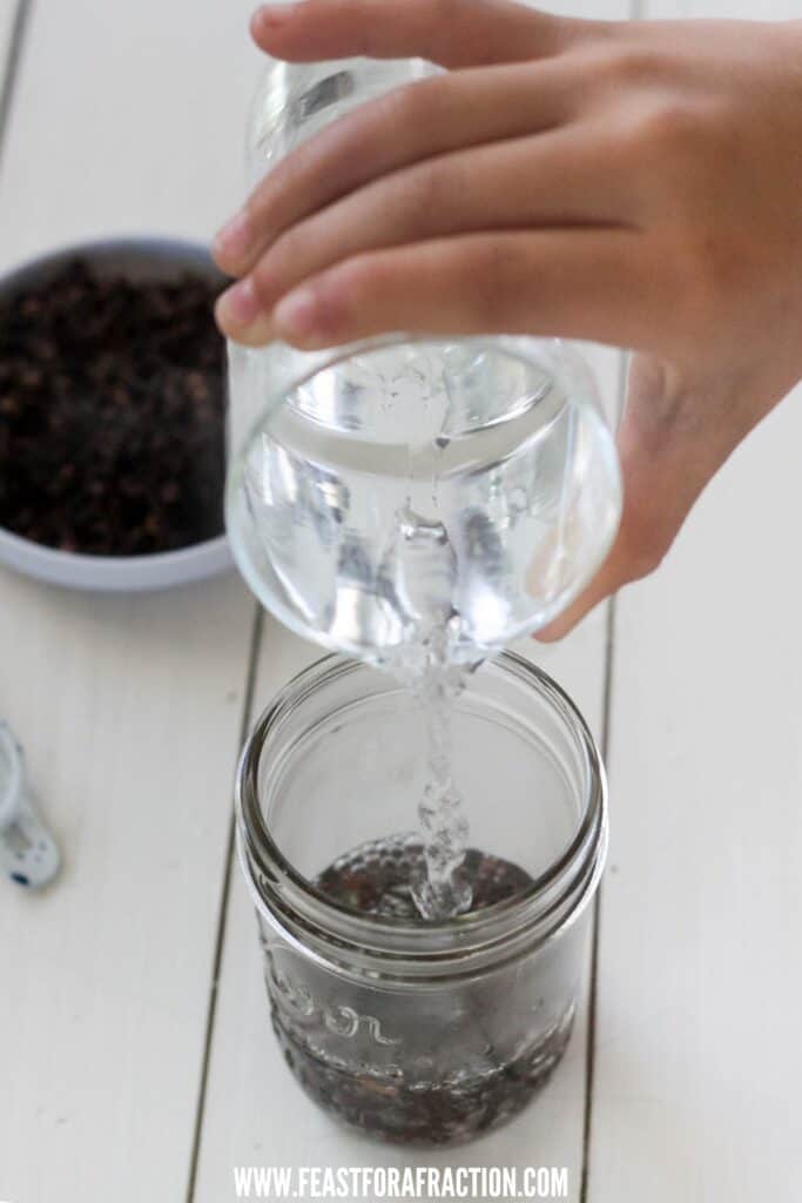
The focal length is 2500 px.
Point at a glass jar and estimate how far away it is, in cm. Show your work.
Position in the image: (389, 963)
Edge pixels: (389, 674), (429, 1141)
Apparent size = sqrt((429 - 389)^2 + (1141 - 674)^2) = 469 px
Real size ≈ 12.0 cm
Depth = focal length * real size / apparent size = 2500 * 12.0 / 469 = 64.0 cm
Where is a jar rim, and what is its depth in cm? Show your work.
Position in the image: (391, 931)
Edge pixels: (240, 854), (604, 858)
Apparent size = sqrt((604 - 240)^2 + (858 - 854)^2) = 364 px
Real size ≈ 8.7 cm
Depth = focal length * real size / apparent size = 2500 * 8.7 / 364 = 59.8 cm
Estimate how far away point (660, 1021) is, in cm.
68.6
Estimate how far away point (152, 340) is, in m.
0.828
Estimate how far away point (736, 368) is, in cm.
55.2
